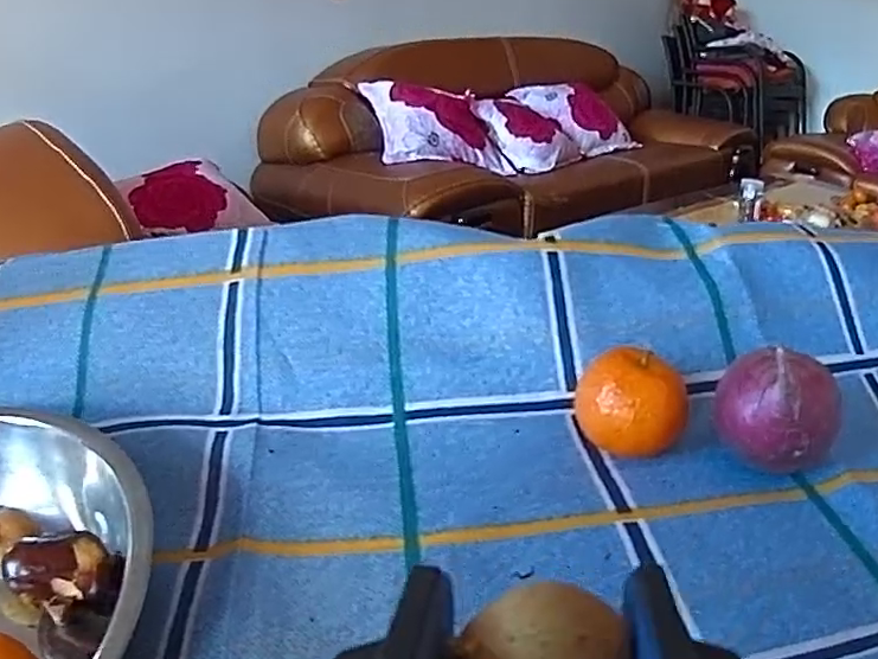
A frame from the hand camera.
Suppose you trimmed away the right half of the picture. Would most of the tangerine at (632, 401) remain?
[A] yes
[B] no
B
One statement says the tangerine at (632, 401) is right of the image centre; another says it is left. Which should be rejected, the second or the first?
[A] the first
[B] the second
B
